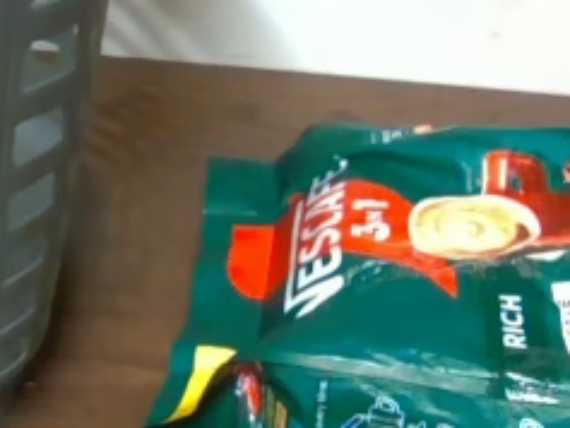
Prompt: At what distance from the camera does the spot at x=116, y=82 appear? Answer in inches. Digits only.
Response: 22.3

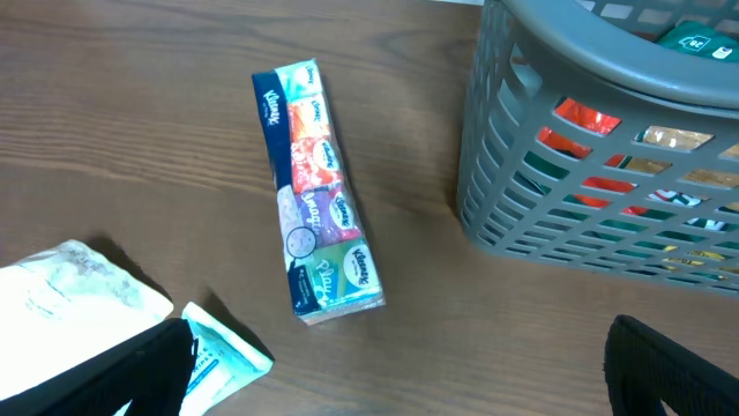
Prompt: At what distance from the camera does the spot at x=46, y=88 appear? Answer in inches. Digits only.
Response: 17.9

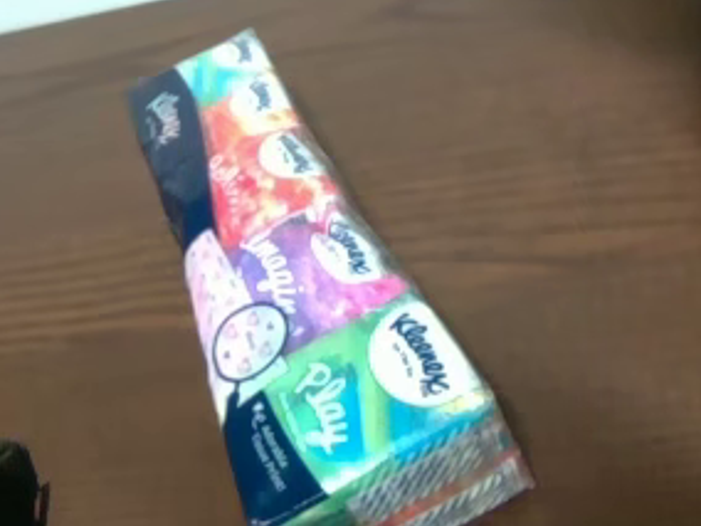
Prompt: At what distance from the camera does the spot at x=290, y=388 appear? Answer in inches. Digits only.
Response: 9.3

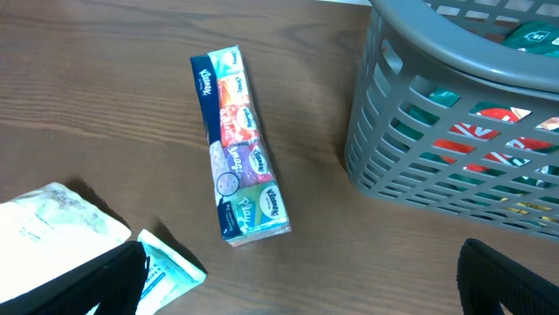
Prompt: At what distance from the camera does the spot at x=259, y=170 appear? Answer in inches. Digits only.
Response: 12.8

